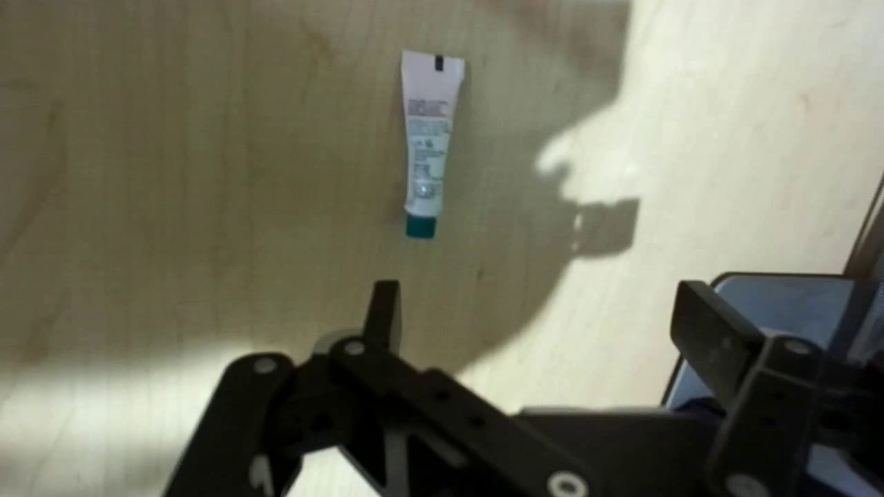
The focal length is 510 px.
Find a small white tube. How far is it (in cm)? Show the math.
Location: (434, 73)
Endpoints: (416, 237), (434, 55)
Size in the image = sqrt((434 - 416)^2 + (237 - 55)^2) = 183 px
Physical size ≈ 7.0 cm
Distance = focal length * physical size / size in the image = 510 * 7.0 / 183 = 19.5 cm
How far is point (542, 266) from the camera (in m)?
0.25
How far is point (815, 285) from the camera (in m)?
0.36
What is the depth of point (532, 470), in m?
0.07
